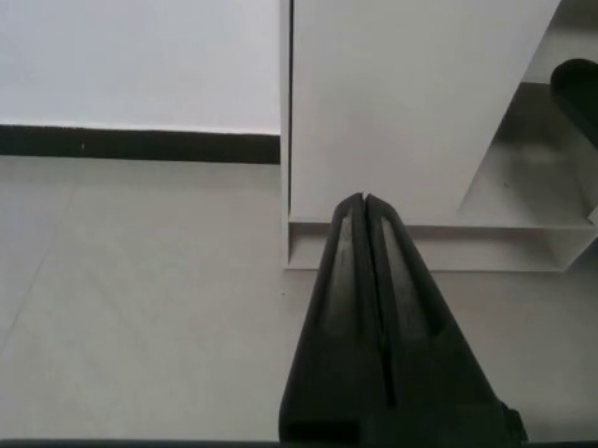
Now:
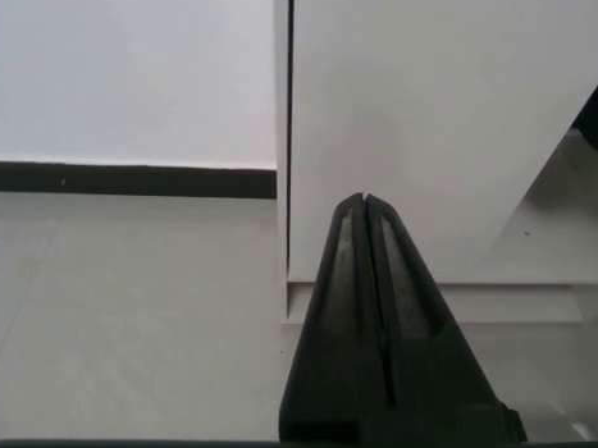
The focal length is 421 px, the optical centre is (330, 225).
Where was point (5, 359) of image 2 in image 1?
[35, 298]
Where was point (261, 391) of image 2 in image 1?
[267, 326]
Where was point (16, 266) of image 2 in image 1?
[41, 220]
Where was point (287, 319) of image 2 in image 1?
[289, 264]
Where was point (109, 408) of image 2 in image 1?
[130, 339]
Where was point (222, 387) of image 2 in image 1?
[231, 322]
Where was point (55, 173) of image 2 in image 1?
[76, 138]
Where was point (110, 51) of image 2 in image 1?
[131, 21]
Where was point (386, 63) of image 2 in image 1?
[373, 5]
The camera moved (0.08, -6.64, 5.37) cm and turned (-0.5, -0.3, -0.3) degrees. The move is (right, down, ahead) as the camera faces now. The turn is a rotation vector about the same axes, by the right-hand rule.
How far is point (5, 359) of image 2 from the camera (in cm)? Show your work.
Same point in image 1: (35, 298)
Lens distortion: small
Corrected for the turn = (35, 298) rotated by (0.5, 0.3, 0.3) degrees = (38, 292)
Disparity in y = 292 − 359 = -67 px
Pixels from centre = 292 − 225 = 67 px
Depth = (focal length × move down − pixels from centre × move ahead) ÷ disparity = (421 × (-6.64) − 67 × 5.37) ÷ (-67) = (-2795.44 − 359.79) ÷ (-67) = -3155.23 ÷ (-67) = 47.1 cm
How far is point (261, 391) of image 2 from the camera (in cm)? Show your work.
Same point in image 1: (267, 326)
Lens distortion: small
Corrected for the turn = (267, 326) rotated by (0.5, 0.3, 0.3) degrees = (269, 322)
Disparity in y = 322 − 391 = -69 px
Pixels from centre = 322 − 225 = 97 px
Depth = (focal length × move down − pixels from centre × move ahead) ÷ disparity = (421 × (-6.64) − 97 × 5.37) ÷ (-69) = (-2795.44 − 520.89) ÷ (-69) = -3316.33 ÷ (-69) = 48.1 cm
